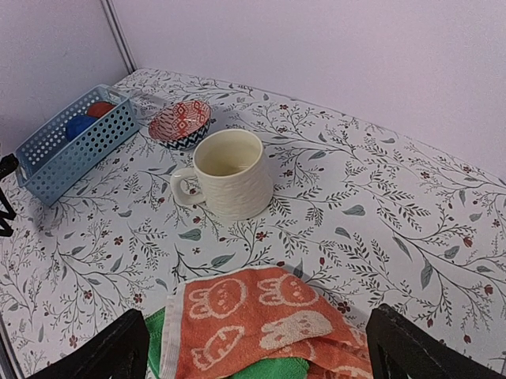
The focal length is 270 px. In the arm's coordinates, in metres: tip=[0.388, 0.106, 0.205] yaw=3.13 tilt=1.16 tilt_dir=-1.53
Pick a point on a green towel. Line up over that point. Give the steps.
Green towel: pixel (278, 367)
Where the gripper would land: (277, 355)
Gap right in the picture ≈ 0.000 m
Gap up in the picture ≈ -0.010 m
Picture right, in the arm's axes = (cos(yaw), sin(yaw)) = (cos(3.13), sin(3.13)) = (-1.000, 0.012)
Picture up, in the arm's axes = (-sin(yaw), cos(yaw)) = (-0.012, -1.000)
Move = gap right × picture right + gap up × picture up = 0.000 × (-1.000, 0.012) + (-0.010) × (-0.012, -1.000) = (0.000, 0.010) m
New position = tip + move = (0.388, 0.106) + (0.000, 0.010) = (0.388, 0.116) m
Distance to move = √(0.000² + 0.010²) = 0.010 m
Lined up already (within 0.02 m)? 0.010 < 0.02, so yes
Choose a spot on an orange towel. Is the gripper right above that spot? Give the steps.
Orange towel: pixel (236, 319)
Where the gripper would land: (277, 355)
Gap right in the picture ≈ -0.039 m
Gap up in the picture ≈ 0.040 m
Picture right, in the arm's axes = (cos(yaw), sin(yaw)) = (cos(3.13), sin(3.13)) = (-1.000, 0.012)
Picture up, in the arm's axes = (-sin(yaw), cos(yaw)) = (-0.012, -1.000)
Move = gap right × picture right + gap up × picture up = -0.039 × (-1.000, 0.012) + 0.040 × (-0.012, -1.000) = (0.039, -0.040) m
New position = tip + move = (0.388, 0.106) + (0.039, -0.040) = (0.427, 0.066) m
Distance to move = √(0.039² + (-0.040)²) = 0.056 m
Lined up (within 0.02 m)? 0.056 ≥ 0.02, so no
